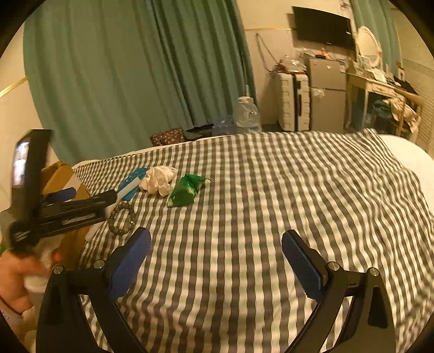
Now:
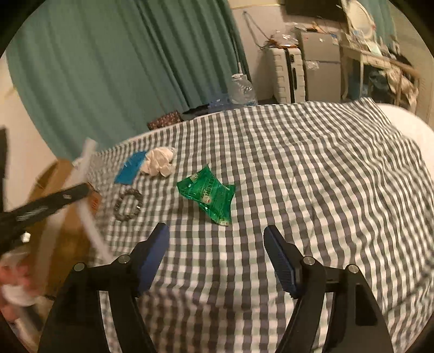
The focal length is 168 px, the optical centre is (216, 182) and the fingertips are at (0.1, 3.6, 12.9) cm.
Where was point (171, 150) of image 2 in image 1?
[171, 170]
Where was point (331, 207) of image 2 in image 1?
[326, 240]
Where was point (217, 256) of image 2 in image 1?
[208, 281]
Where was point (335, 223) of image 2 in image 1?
[329, 257]
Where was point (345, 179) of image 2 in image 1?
[342, 213]
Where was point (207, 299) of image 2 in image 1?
[194, 322]
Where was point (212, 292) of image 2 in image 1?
[199, 315]
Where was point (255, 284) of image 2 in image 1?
[242, 312]
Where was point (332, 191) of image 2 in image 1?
[328, 225]
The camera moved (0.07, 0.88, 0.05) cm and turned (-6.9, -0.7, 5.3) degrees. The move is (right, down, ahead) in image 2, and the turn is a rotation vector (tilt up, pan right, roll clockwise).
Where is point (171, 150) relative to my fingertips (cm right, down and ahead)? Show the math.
Same point in image 1: (171, 170)
Lens distortion: small
With the camera's turn undone = (171, 170) rotated by (6.9, 0.7, -5.3) degrees = (171, 154)
Shift in y = 154 − 150 = 4 px, too small to triangulate
Estimated depth ≈ 29.8 cm
Right of the camera ≈ -8.4 cm
Down from the camera ≈ -5.8 cm
From the fingertips = (right, down, depth) − fingertips = (-8.4, -5.8, 29.8) − (0.1, 3.6, 12.9) = (-8.5, -9.4, 16.9) cm
Is that point where the fingertips would close? no
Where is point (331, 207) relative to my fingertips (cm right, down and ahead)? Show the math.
Same point in image 1: (326, 240)
Lens distortion: too large to triangulate
Estimated depth ≈ 17.2 cm
Right of the camera ≈ 14.3 cm
Down from the camera ≈ 3.1 cm
From the fingertips = (right, down, depth) − fingertips = (14.3, 3.1, 17.2) − (0.1, 3.6, 12.9) = (14.2, -0.5, 4.3) cm
Is that point where the fingertips would close? no
